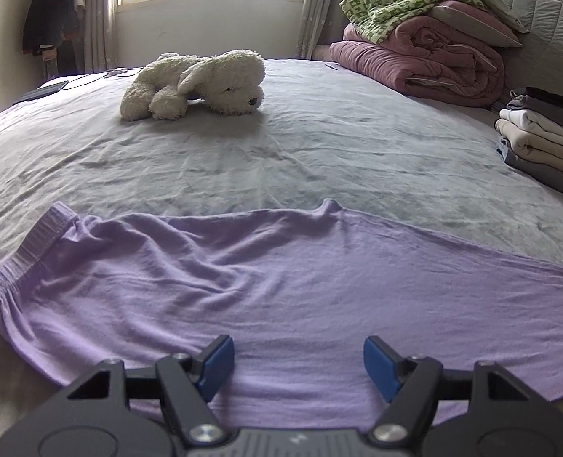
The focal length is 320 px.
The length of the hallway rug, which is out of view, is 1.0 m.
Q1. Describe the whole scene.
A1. A purple garment is spread out on a bed with a grey sheet, in front of a black gripper with blue tips. Farther back are a fluffy stuffed animal, a stack of folded fabric and some rolled-up pink bedding. Curtains hang at the far side of the room.

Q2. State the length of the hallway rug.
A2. The hallway rug is 1.0 m long.

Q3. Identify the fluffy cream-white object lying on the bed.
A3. It is a plush toy that looks like a dog.

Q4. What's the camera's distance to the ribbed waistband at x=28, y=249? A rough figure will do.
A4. 18 centimetres

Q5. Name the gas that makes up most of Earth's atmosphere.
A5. Nitrogen makes up most of Earth's atmosphere.

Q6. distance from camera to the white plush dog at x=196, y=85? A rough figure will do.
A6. 50 centimetres

